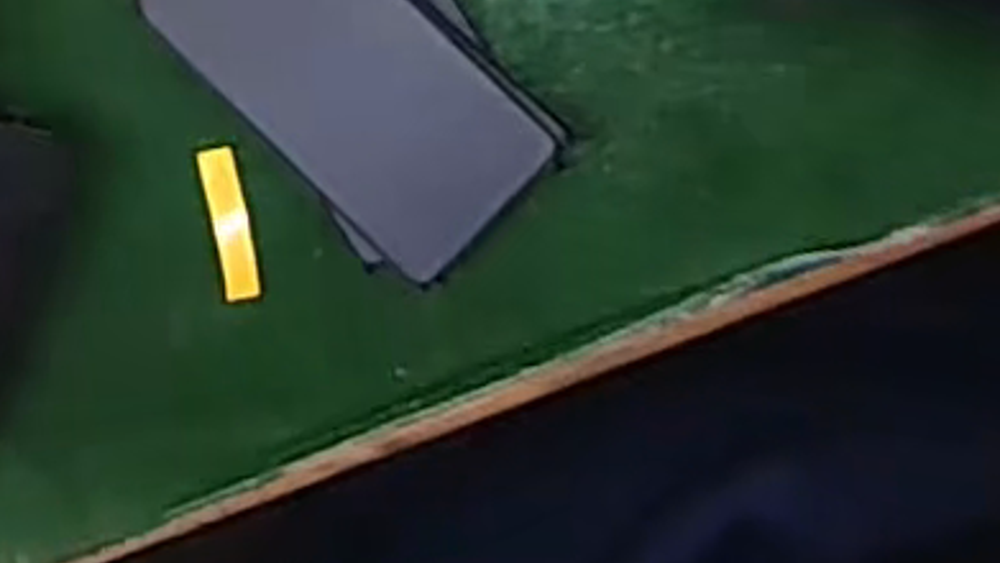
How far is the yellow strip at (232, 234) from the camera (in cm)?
30.8
